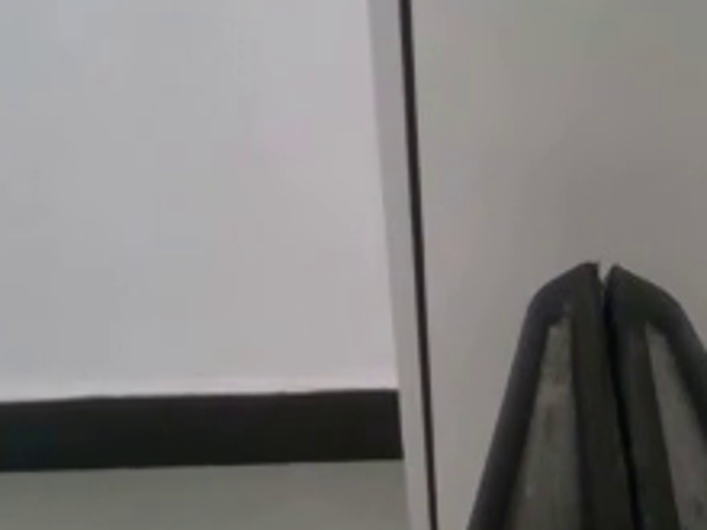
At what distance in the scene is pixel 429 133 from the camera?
374mm

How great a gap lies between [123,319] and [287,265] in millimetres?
143

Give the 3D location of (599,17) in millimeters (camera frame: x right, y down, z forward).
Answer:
(82, -82, 349)

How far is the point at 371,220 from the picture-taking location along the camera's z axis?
2.606 feet

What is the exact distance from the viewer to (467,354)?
43.6 cm

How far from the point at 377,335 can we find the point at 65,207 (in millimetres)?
251

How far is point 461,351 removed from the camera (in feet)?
1.426

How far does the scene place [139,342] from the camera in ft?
2.882

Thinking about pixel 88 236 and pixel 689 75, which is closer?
pixel 689 75

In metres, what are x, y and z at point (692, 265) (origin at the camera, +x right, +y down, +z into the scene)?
(0.137, 0.000, 0.410)

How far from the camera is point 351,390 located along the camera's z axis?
0.890m

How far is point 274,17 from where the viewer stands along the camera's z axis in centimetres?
70.8

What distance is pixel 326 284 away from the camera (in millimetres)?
834

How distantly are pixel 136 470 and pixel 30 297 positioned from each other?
7.25 inches

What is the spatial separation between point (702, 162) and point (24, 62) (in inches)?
19.84

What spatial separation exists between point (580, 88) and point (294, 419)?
0.592m

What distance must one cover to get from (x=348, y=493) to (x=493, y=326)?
19.95 inches

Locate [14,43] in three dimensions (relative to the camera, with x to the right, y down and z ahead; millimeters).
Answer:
(-215, -142, 734)

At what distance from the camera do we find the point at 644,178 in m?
0.387
